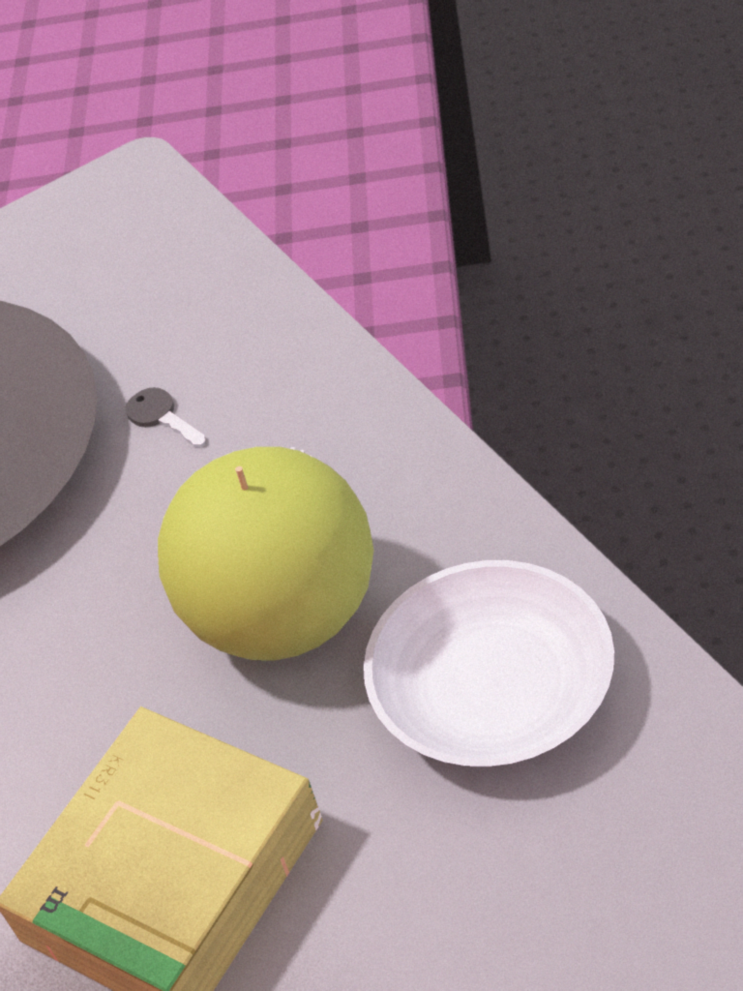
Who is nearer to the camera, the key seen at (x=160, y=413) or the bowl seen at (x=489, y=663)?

The bowl sits closer.

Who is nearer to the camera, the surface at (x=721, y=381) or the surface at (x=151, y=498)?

The surface at (x=151, y=498) sits closer.

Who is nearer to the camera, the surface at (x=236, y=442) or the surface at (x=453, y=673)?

The surface at (x=453, y=673) sits closer.

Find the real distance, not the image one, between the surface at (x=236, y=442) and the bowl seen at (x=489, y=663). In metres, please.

My estimate is 0.165 m.

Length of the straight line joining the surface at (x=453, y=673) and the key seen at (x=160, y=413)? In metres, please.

About 0.196 m, straight-line.

